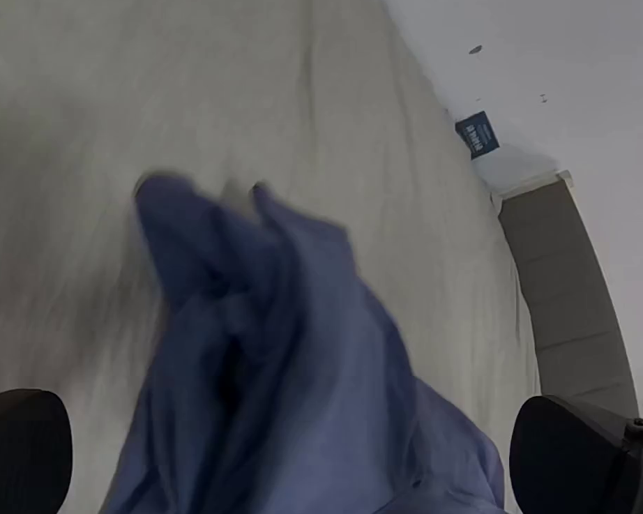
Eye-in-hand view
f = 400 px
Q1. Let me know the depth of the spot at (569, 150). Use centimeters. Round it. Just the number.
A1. 129

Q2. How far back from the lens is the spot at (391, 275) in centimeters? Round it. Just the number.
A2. 37

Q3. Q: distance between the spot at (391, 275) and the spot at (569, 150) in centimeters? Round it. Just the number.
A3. 133

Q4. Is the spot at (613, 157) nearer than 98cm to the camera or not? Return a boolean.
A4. False

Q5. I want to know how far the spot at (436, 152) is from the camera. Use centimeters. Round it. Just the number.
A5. 71

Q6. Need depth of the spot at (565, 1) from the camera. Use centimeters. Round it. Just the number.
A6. 87

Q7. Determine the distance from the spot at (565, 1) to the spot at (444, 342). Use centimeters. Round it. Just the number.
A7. 110

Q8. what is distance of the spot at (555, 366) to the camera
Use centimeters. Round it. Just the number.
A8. 95

